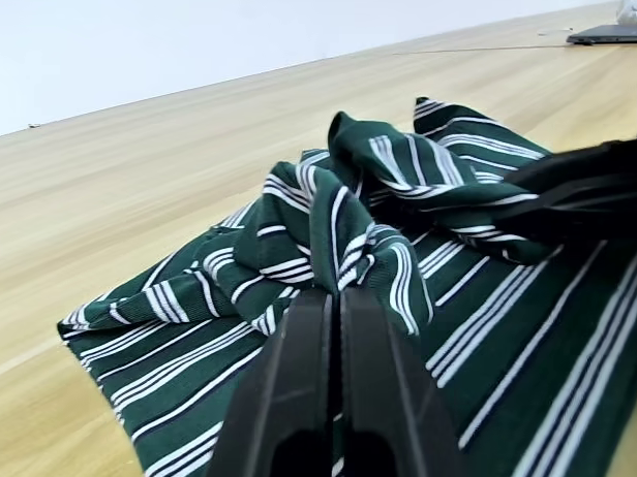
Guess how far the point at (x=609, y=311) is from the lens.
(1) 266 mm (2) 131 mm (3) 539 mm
(2) 131 mm
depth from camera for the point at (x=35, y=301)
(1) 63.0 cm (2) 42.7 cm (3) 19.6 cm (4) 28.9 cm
(3) 19.6 cm
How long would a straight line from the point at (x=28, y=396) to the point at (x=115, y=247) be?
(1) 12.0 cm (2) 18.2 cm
(1) 12.0 cm
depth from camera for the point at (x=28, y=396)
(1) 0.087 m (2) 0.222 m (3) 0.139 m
(3) 0.139 m
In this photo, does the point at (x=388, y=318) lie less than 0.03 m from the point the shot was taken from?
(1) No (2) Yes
(1) No
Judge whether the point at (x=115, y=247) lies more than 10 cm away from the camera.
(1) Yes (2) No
(1) Yes
